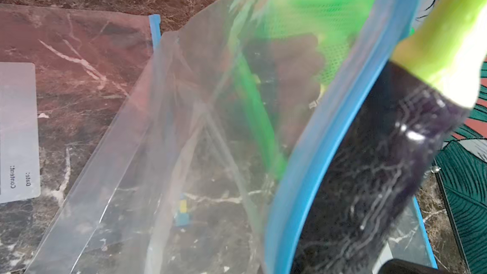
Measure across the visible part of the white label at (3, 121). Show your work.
Actual size: about 13.8 cm
Opposite edges: (3, 62), (3, 202)
Size in pixels = 202 - 62 = 140 px
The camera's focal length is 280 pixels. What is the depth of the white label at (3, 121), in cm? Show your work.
Depth = focal length * actual size / size in pixels = 280 * 13.8 / 140 = 27.6 cm
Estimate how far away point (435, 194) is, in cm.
57.8
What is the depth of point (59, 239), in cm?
28.3
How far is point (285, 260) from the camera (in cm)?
8.1
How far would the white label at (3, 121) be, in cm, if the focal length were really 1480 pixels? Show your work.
Depth = focal length * actual size / size in pixels = 1480 * 13.8 / 140 = 145.9 cm
